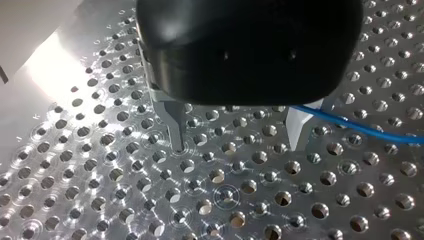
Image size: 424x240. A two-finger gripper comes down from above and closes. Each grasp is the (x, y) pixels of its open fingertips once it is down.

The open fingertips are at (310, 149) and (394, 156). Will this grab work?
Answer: No

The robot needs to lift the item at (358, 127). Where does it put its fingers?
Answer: [[297, 123], [375, 127]]

